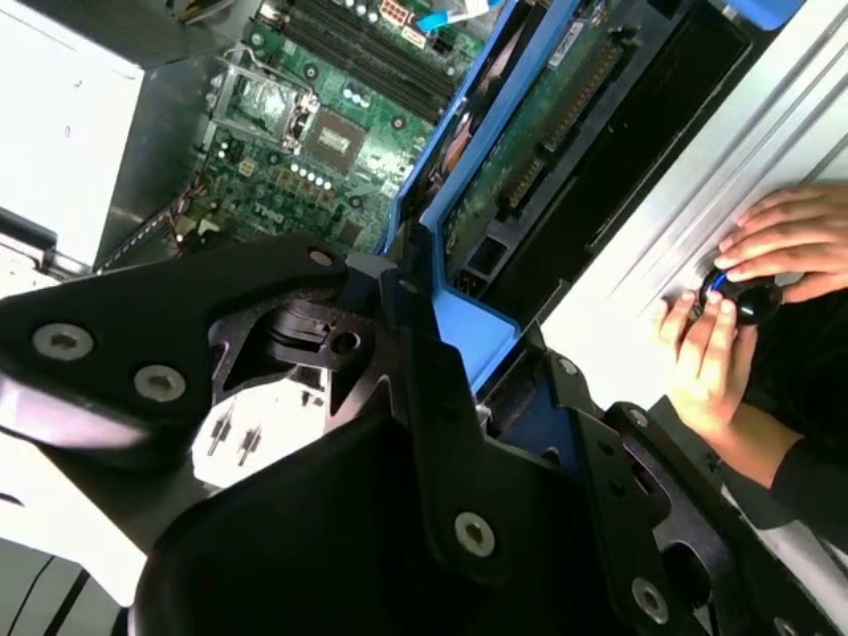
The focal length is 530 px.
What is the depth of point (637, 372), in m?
0.561
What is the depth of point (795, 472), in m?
0.533
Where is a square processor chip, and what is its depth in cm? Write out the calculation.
Position in the image: (334, 142)
Endpoints: (310, 129), (357, 153)
Size in the image = sqrt((357 - 310)^2 + (153 - 129)^2) = 53 px
Real size: about 4.1 cm
Distance = focal length * real size / size in the image = 530 * 4.1 / 53 = 41.0 cm
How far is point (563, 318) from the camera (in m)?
0.527
